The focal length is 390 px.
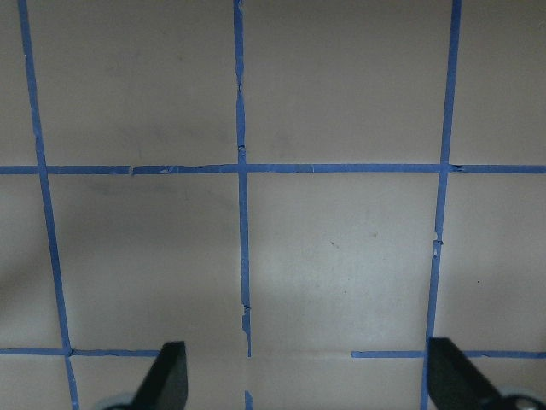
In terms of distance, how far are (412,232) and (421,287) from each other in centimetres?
7.4

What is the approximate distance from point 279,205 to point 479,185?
0.788 feet

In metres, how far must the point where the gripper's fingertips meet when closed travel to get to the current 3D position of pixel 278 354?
0.387

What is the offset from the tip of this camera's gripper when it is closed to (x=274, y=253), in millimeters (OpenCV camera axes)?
(-15, 3, 331)

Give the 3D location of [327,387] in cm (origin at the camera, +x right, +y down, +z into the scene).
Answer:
(6.7, 24.9, 53.0)

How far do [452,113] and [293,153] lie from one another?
188mm

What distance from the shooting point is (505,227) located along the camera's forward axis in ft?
1.582

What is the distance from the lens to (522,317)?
507mm

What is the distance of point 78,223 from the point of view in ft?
1.588

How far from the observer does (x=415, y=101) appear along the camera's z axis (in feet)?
1.480

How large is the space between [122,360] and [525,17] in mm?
641

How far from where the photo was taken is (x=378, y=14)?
432 millimetres

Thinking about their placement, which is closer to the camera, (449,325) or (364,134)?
(364,134)

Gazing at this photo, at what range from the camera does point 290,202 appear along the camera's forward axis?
477 mm

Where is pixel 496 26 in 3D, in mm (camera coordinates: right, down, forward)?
(242, -195, 434)

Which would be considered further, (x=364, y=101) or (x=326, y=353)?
(x=326, y=353)

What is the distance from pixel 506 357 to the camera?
52.0cm

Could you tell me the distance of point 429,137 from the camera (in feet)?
1.509

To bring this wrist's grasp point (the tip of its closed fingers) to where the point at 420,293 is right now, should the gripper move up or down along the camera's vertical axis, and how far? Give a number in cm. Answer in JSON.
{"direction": "down", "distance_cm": 5.5}

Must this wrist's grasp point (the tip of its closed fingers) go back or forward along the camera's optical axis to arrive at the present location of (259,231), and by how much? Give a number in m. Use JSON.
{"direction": "forward", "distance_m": 0.325}

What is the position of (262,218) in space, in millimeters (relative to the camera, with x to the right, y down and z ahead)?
(-19, 19, 481)

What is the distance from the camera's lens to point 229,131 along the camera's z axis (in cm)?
45.9

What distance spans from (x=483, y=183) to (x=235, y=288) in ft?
1.076

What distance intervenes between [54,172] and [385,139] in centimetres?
39.5
